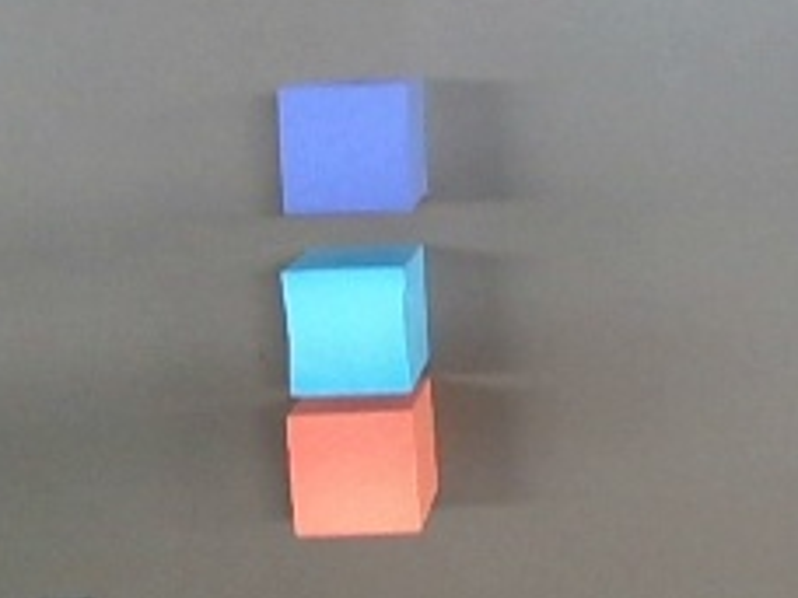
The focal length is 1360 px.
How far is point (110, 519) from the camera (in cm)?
72.5
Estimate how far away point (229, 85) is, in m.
0.696
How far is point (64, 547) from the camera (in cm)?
72.7
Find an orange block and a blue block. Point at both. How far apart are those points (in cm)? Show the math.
Orange block: pixel (362, 452), depth ≈ 65.1 cm
Blue block: pixel (355, 302), depth ≈ 65.0 cm
Offset in the image plane ≈ 7.3 cm
Depth offset = 65.1 − 65.0 = 0.1 cm
Total distance = √(offset in the image plane² + depth offset²) = √(7.3² + 0.1²) = 7.3 cm
